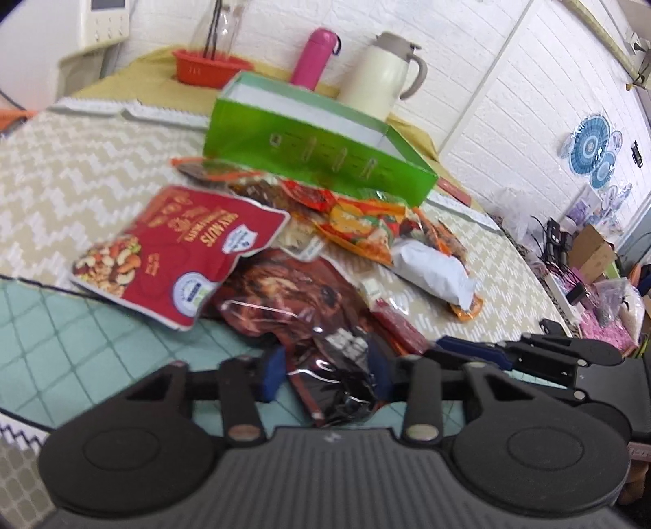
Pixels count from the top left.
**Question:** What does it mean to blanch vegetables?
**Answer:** Boil briefly, then cool in ice water

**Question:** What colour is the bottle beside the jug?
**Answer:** Pink

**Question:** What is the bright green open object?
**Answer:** A box

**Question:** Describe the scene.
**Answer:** A black gripper reaches toward a pile of packaged snacks on a table covered with patterned cloths. An open box, a jug and a bottle stand behind them against a white brick wall. Round decorative plates hang on the wall to the right, above a cluttered area.

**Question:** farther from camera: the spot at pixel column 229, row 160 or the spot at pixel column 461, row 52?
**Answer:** the spot at pixel column 461, row 52

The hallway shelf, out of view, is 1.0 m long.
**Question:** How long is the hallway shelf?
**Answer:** 1.0 m

